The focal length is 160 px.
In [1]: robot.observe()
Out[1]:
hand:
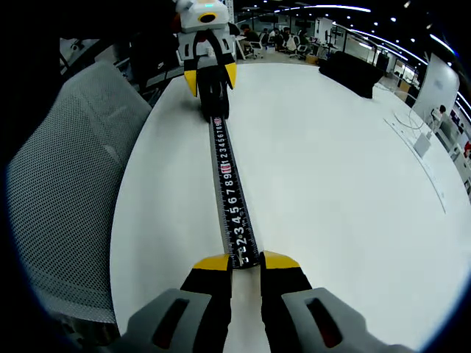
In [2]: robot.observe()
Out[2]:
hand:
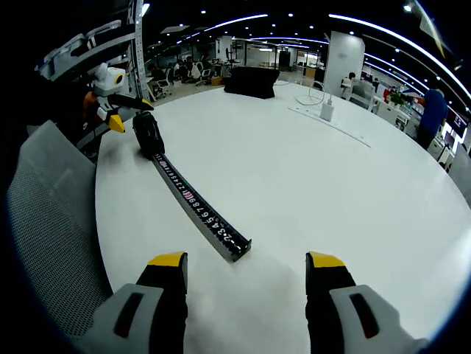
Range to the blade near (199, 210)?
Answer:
around 17.5cm
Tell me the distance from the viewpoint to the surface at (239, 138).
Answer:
around 31.3cm
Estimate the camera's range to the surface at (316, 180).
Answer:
around 22.7cm
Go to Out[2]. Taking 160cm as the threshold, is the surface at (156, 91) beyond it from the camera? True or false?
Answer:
true
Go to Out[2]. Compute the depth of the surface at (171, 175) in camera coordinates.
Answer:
around 22.3cm
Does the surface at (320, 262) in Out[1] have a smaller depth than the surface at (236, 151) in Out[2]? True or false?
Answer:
true
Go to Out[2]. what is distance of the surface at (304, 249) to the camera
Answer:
around 15.1cm
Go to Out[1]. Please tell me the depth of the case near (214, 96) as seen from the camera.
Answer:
around 20.9cm
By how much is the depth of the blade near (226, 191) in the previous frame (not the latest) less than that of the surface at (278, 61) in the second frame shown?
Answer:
444.3cm
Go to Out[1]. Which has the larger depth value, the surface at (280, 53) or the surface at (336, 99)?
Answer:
the surface at (280, 53)
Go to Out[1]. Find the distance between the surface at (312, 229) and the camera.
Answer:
around 13.4cm
